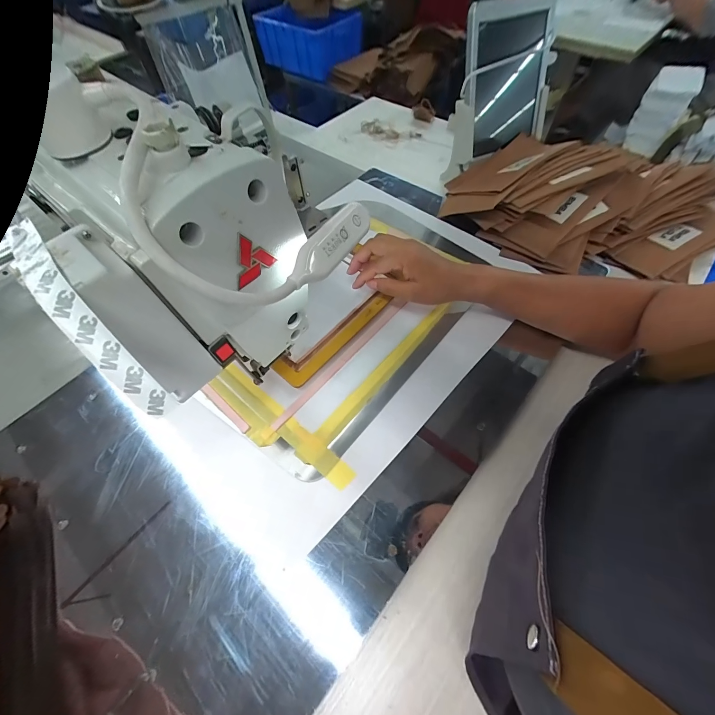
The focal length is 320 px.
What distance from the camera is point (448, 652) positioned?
27.5cm

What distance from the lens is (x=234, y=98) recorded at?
2.893 feet

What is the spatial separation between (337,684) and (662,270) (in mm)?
638

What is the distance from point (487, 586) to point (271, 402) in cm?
27.7

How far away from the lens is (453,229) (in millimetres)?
523

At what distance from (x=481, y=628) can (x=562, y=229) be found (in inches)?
19.62

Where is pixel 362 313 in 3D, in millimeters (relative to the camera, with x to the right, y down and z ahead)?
(6, -59, 426)

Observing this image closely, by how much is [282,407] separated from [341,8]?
2.243m

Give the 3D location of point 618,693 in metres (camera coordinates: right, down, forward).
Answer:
(0.117, 0.150, 0.143)

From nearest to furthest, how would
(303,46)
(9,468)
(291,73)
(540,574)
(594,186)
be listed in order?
(540,574)
(9,468)
(594,186)
(303,46)
(291,73)

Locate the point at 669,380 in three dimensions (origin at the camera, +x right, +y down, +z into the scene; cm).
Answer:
(23.4, 1.8, 24.0)

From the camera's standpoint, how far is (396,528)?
1.033 ft

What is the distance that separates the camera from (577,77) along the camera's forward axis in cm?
191.1

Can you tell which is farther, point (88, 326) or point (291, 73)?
point (291, 73)

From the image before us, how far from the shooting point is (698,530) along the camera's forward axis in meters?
0.170

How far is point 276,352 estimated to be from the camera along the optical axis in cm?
32.2

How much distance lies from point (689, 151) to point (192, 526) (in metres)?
1.835

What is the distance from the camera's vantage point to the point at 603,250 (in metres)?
0.479

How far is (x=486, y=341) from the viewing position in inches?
16.57

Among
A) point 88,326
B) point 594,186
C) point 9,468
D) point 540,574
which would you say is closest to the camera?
point 88,326

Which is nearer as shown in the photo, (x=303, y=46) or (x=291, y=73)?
(x=303, y=46)

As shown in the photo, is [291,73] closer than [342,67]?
No

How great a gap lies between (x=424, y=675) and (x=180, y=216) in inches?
15.40
